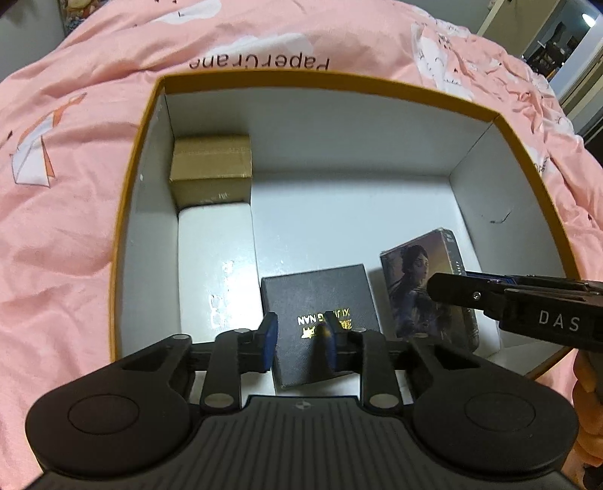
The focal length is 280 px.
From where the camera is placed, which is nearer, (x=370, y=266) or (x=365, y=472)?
(x=365, y=472)

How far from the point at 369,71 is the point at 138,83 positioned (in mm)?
288

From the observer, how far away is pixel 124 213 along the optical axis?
103mm

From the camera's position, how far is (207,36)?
0.268 m

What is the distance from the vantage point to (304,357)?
166 millimetres

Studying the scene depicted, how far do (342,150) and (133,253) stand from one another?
0.192 meters

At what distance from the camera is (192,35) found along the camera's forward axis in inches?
10.47

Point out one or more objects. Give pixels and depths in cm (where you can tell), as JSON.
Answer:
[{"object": "brown carton", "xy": [211, 172], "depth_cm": 18.0}, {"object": "white box", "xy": [214, 264], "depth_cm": 18.7}, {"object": "dark grey box", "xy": [316, 318]}]

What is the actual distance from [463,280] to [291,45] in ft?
1.039

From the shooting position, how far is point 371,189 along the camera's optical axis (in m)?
0.270

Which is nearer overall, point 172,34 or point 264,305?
point 264,305

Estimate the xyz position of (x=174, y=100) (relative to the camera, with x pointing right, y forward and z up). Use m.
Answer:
(-0.086, 0.155, 0.102)

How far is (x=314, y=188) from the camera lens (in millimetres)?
258

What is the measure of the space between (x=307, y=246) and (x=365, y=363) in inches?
6.38

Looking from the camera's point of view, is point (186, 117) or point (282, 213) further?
point (282, 213)

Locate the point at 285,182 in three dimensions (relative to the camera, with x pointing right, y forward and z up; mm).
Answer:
(-16, 254, 64)

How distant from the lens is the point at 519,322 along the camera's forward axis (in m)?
0.103

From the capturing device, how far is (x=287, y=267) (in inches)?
8.89
